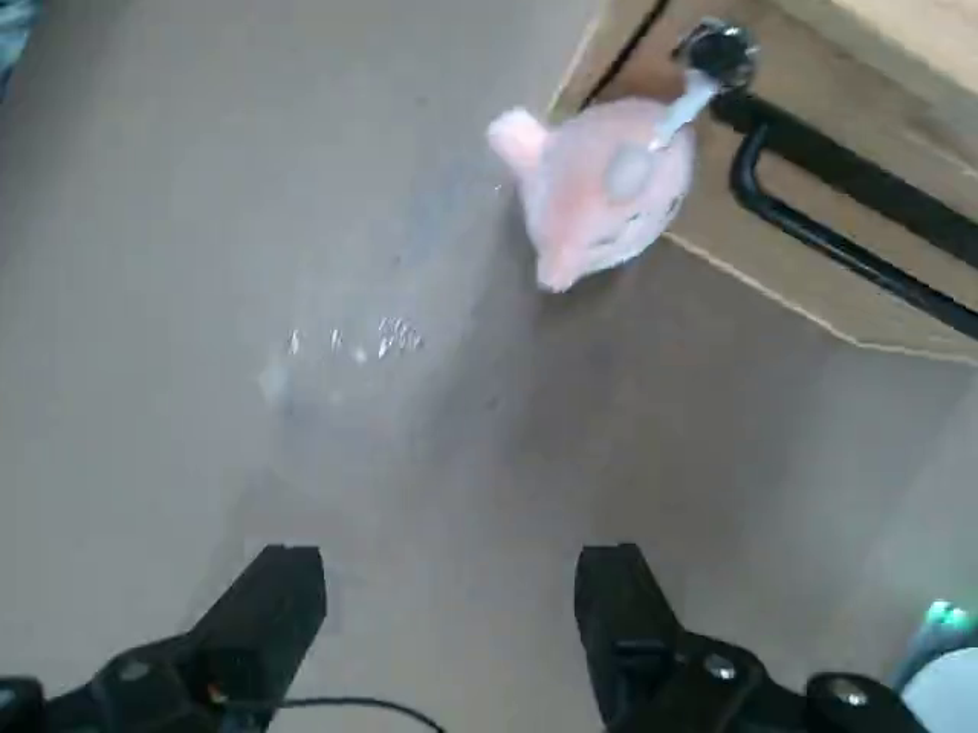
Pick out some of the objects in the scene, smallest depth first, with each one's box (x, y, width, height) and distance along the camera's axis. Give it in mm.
wooden drawer box: [552, 0, 426, 363], 203 mm
pink plush toy: [487, 89, 228, 203], 246 mm

